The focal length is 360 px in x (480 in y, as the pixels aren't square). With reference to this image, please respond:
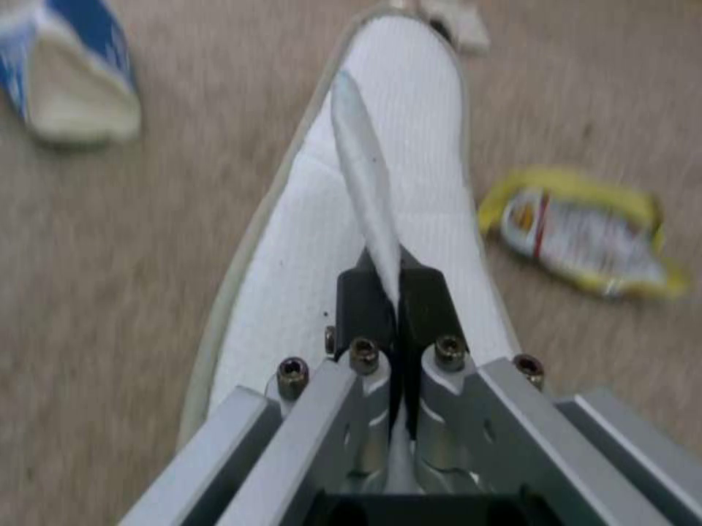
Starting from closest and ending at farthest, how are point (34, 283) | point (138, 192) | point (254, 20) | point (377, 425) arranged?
point (377, 425), point (34, 283), point (138, 192), point (254, 20)

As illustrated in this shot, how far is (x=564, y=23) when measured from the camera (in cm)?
38.8

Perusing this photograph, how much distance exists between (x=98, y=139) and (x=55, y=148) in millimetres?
21

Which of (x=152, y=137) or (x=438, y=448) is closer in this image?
(x=438, y=448)

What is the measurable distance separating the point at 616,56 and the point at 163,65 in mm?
423

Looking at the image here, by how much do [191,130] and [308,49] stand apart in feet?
0.390

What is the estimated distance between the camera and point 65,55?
20.7cm

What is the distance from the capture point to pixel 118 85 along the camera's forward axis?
222mm

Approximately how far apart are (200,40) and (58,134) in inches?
4.70

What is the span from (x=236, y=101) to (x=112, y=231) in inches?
4.19

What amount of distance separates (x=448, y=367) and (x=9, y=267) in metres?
0.191

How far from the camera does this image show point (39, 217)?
0.172 meters

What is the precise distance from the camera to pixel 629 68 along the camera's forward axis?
34.1cm

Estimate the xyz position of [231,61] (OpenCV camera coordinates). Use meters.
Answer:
(-0.092, -0.116, 0.268)

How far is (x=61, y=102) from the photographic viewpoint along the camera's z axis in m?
0.215

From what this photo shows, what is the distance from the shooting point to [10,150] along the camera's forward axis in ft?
0.637

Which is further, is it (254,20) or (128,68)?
(254,20)

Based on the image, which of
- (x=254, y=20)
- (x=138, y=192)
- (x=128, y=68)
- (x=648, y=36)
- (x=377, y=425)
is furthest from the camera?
(x=648, y=36)

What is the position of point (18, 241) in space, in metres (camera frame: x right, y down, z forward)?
(-0.156, -0.007, 0.163)

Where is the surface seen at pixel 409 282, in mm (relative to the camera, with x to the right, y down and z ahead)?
(19, 5, 117)

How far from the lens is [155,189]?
19.5 centimetres

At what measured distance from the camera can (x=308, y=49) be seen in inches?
11.48

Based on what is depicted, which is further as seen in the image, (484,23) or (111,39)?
(484,23)
